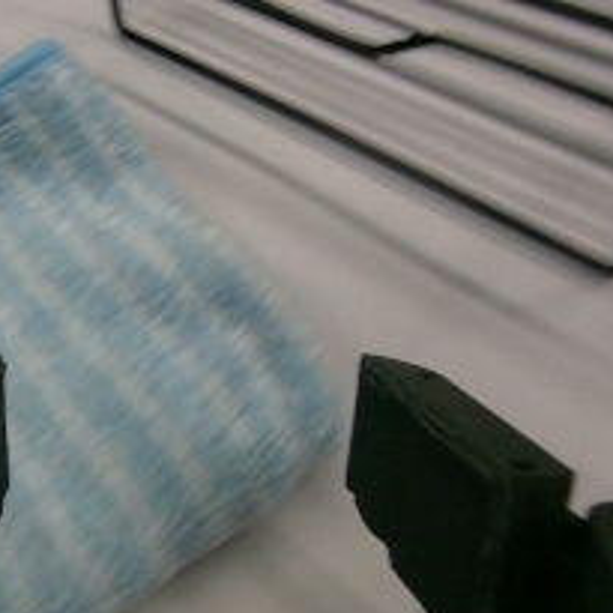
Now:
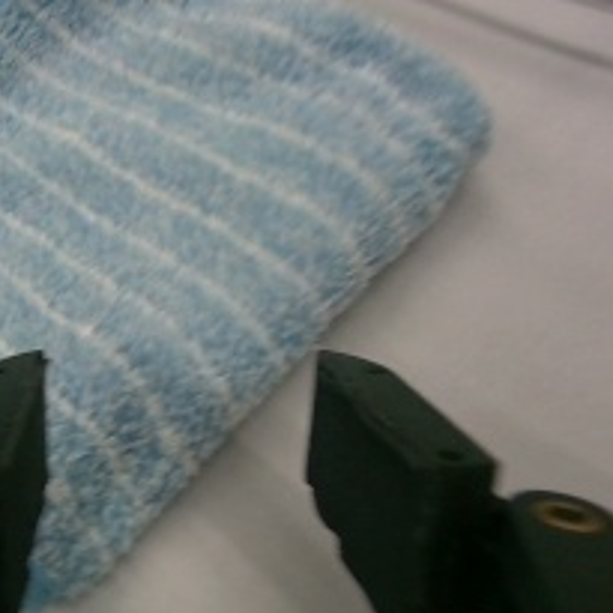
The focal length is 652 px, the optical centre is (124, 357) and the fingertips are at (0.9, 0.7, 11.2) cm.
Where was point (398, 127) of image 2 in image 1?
[249, 407]
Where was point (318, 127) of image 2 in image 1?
[167, 391]
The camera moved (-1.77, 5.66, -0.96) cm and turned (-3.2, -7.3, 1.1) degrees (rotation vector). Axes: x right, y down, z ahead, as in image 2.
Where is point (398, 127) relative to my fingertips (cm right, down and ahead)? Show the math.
Same point in image 1: (249, 407)
Lens distortion: small
Corrected for the turn = (249, 407) rotated by (3.2, 7.3, -1.1) degrees = (338, 368)
Parallax in y = 368 - 127 = 241 px
Pixels from centre = 368 - 357 = 11 px
Depth = (focal length · move down - pixels from centre · move ahead) / parallax = (652 · 5.66 - 11 · (-0.96)) / 241 = (3690.32 - (-10.56)) / 241 = 3700.88 / 241 = 15.4 cm
Right of the camera = (x - centre x) · depth / focal length = (398 - 124) · 15.4 / 652 = 6.5 cm
Down from the camera = (y - centre y) · depth / focal length = (127 - 357) · 15.4 / 652 = -5.4 cm
Offset = (right, down, depth) - fingertips = (6.5, -5.4, 15.4) - (0.9, 0.7, 11.2) = (5.6, -6.1, 4.2) cm
If I closed now, would that point be between the fingertips? no
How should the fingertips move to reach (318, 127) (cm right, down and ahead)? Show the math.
Same point in image 1: (167, 391)
Lens distortion: small
Corrected for the turn = (167, 391) rotated by (3.2, 7.3, -1.1) degrees = (252, 353)
Parallax in y = 353 - 127 = 226 px
Pixels from centre = 353 - 357 = -4 px
Depth = (focal length · move down - pixels from centre · move ahead) / parallax = (652 · 5.66 - (-4) · (-0.96)) / 226 = (3690.32 - 3.84) / 226 = 3686.48 / 226 = 16.3 cm
Right of the camera = (x - centre x) · depth / focal length = (318 - 124) · 16.3 / 652 = 4.9 cm
Down from the camera = (y - centre y) · depth / focal length = (127 - 357) · 16.3 / 652 = -5.8 cm
Offset = (right, down, depth) - fingertips = (4.9, -5.8, 16.3) - (0.9, 0.7, 11.2) = (4.0, -6.5, 5.1) cm
If I closed now, would that point be between the fingertips? no
